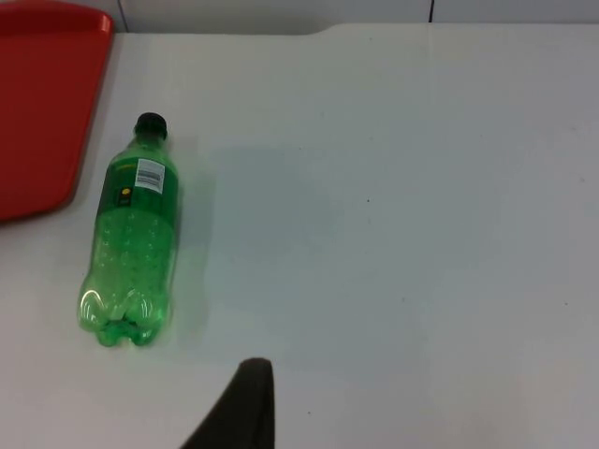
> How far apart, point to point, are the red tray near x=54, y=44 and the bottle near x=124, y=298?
17.9 inches.
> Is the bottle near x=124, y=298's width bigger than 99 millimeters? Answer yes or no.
No.
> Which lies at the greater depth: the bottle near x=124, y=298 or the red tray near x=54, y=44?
The red tray.
